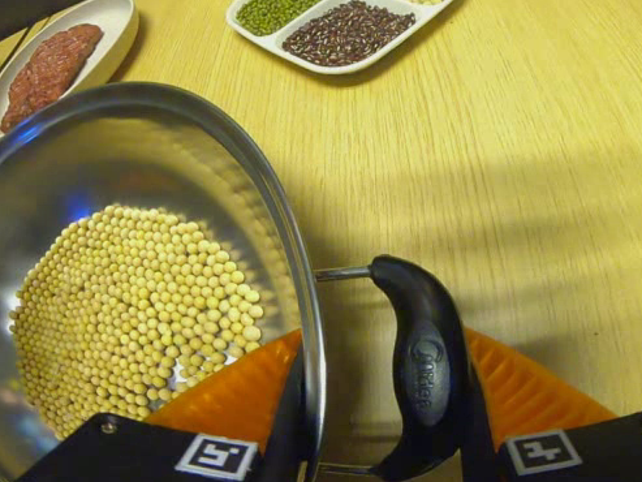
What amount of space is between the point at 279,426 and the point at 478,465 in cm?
4.7

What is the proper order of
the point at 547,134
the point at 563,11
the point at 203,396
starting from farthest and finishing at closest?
the point at 563,11
the point at 547,134
the point at 203,396

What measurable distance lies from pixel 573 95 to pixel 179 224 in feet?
0.760

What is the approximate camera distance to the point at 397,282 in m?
0.126

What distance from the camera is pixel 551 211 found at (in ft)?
0.553

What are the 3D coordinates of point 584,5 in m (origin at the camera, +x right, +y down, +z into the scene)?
(0.185, -0.181, 0.206)

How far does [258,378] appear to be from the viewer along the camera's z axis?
118 millimetres

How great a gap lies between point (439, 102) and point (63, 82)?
339 mm

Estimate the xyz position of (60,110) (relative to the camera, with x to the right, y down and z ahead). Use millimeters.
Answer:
(-150, -73, 192)

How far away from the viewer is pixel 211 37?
299mm

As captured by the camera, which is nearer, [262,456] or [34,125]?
[262,456]

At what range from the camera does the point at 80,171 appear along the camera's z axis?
0.218 meters

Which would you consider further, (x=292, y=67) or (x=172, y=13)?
(x=172, y=13)

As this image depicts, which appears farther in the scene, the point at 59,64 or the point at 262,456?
the point at 59,64

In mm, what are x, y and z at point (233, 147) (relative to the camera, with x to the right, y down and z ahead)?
(-33, -38, 151)

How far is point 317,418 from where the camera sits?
108 millimetres

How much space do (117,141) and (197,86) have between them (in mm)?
101

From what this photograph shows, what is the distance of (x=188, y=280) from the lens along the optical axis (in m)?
0.206

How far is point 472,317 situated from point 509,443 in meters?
0.096

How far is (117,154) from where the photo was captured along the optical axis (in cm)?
20.9

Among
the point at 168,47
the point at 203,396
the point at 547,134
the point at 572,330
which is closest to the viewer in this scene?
the point at 203,396

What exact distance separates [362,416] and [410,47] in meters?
0.235

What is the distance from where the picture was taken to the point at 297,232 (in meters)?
0.128
